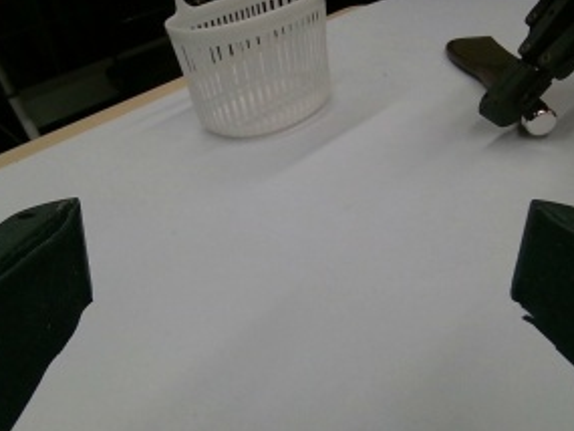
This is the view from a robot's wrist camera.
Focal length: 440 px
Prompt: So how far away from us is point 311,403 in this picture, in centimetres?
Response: 17.7 centimetres from the camera.

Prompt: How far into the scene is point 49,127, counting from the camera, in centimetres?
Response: Roughly 155.8 centimetres.

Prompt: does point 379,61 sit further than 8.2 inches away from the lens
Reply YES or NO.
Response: YES

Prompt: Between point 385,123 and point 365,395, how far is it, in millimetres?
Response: ~236 millimetres

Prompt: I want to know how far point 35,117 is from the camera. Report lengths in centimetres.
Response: Looks like 150.4 centimetres.

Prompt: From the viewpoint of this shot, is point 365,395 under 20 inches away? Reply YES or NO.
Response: YES

